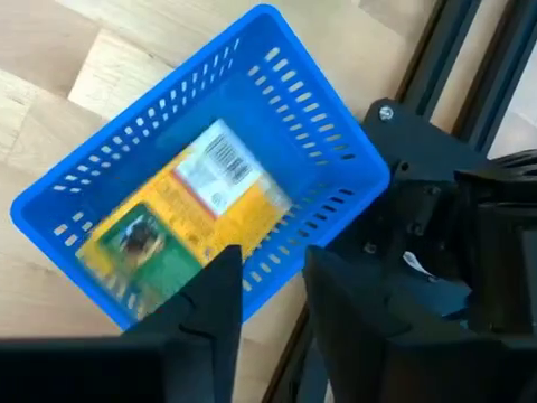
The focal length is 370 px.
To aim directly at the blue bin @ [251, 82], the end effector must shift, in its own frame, up.
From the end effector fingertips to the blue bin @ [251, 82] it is 14.6 cm.
